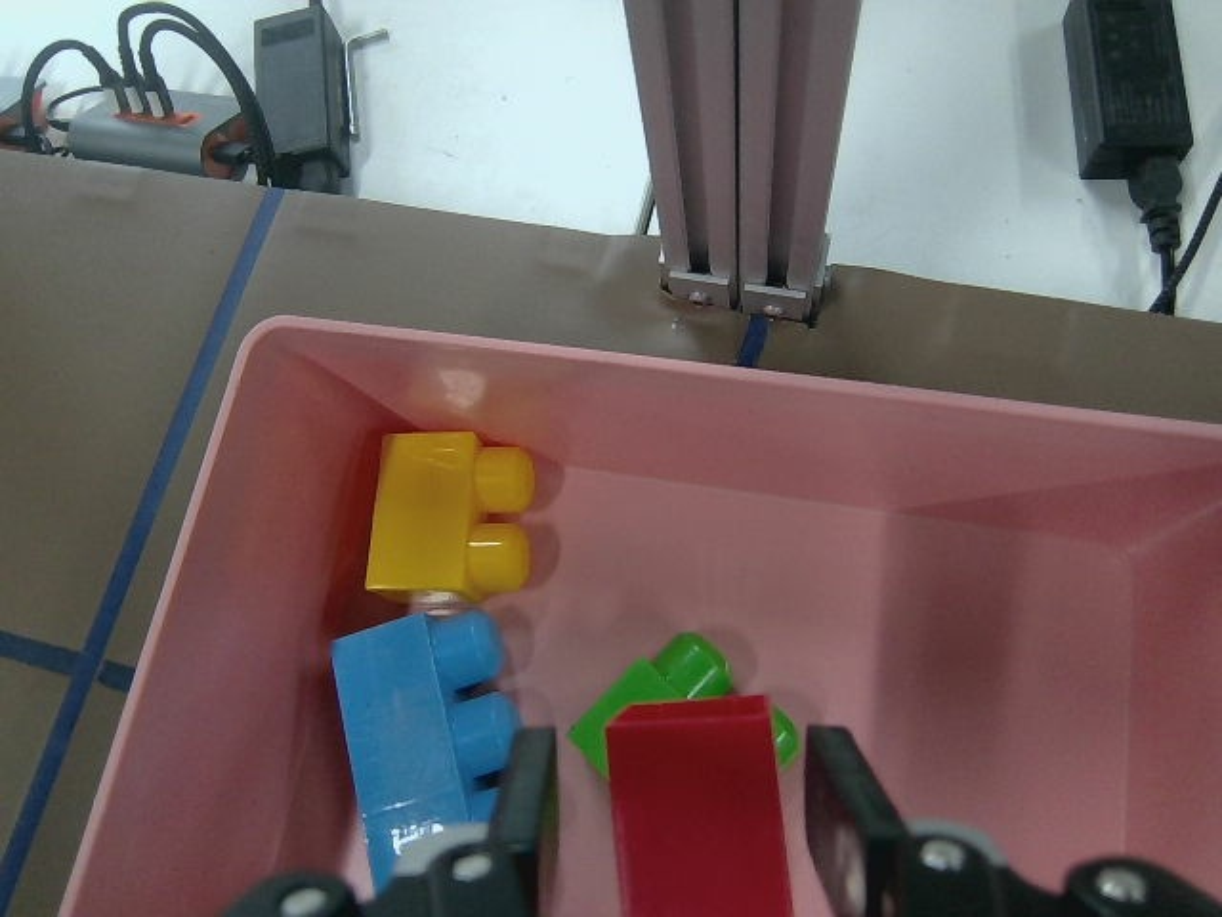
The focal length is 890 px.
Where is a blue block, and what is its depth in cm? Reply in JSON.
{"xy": [426, 740], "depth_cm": 31.8}
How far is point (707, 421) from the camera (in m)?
0.30
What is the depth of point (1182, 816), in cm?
27.5
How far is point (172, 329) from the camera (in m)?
0.43
